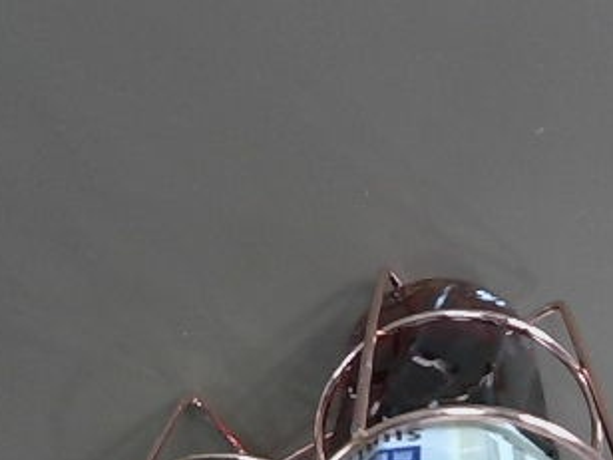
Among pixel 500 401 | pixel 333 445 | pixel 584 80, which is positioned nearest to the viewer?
pixel 500 401

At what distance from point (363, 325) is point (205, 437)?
76 mm

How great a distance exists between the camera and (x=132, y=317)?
332mm

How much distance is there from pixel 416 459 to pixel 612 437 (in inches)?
6.16

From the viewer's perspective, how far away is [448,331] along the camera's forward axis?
27.9cm

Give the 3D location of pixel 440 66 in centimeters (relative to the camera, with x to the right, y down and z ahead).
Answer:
(4.3, -5.2, 29.7)

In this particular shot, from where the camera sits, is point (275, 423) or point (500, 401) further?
point (275, 423)

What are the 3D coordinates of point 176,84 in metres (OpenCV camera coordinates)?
(-0.041, -0.046, 0.304)

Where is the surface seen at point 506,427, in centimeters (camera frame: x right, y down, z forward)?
(4.7, 4.6, 21.0)

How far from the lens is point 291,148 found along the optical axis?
308 mm

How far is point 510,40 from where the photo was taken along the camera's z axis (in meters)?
0.293

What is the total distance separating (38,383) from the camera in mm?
344

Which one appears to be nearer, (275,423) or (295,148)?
(295,148)

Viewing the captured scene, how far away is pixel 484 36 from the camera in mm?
293

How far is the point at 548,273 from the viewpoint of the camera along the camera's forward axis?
12.52 inches

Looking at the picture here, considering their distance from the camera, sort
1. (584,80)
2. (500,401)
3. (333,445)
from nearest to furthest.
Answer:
(500,401) → (584,80) → (333,445)

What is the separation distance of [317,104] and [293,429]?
123 mm

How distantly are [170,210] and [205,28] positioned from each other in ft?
0.202

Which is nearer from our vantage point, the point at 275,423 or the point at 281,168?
the point at 281,168

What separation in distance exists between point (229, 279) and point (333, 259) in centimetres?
3.7

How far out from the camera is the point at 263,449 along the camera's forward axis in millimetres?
348

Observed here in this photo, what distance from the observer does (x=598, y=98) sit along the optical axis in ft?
0.975

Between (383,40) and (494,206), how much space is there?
0.218 ft
